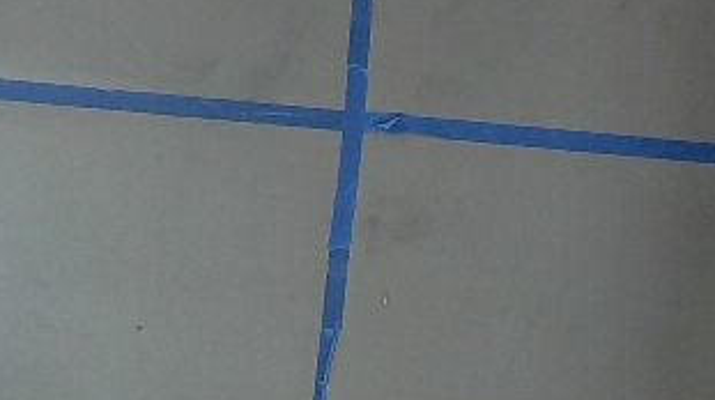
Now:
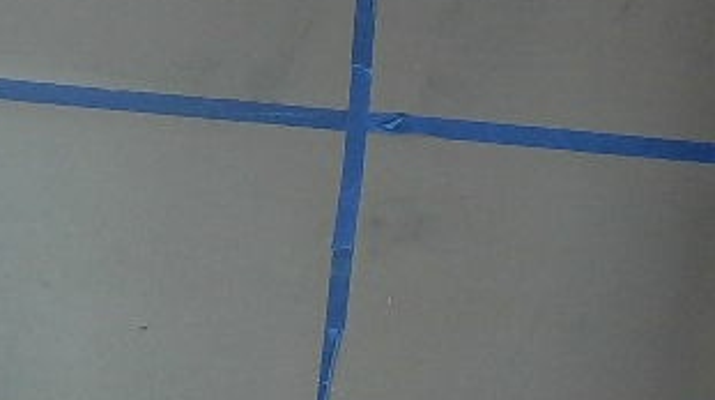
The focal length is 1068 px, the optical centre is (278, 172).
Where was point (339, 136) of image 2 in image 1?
[335, 136]
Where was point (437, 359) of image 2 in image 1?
[434, 359]
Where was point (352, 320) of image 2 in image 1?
[349, 320]
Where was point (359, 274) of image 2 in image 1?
[356, 274]
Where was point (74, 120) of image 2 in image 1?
[71, 120]
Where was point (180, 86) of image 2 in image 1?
[176, 85]
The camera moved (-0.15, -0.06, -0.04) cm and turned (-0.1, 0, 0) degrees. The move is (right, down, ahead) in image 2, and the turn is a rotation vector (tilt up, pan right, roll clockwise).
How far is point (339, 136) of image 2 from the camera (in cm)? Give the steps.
In image 1: (335, 136)
Lens distortion: small
With the camera's turn undone = (335, 136) rotated by (0.1, 0, 0) degrees = (335, 134)
Disparity in x = 335 - 339 = -4 px, too small to triangulate
Depth by eye ≈ 51.2 cm
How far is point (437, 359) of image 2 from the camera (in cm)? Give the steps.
In image 1: (434, 359)
Lens distortion: small
With the camera's turn undone = (434, 359) rotated by (0.1, 0, 0) degrees = (434, 357)
Disparity in x = 434 - 437 = -3 px, too small to triangulate
Depth by eye ≈ 51.8 cm
